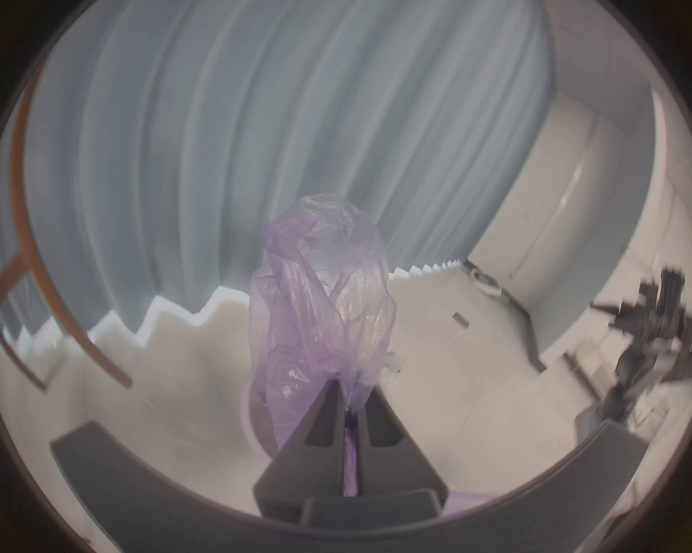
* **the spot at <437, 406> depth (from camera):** 531 millimeters.
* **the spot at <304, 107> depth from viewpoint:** 282 millimeters.
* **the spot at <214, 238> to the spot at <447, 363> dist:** 958 millimeters.
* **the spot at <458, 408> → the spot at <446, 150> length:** 1026 millimeters.
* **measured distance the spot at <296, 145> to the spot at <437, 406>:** 866 millimeters.
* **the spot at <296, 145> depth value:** 347 millimeters.
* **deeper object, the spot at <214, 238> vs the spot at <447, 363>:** The spot at <447, 363>.
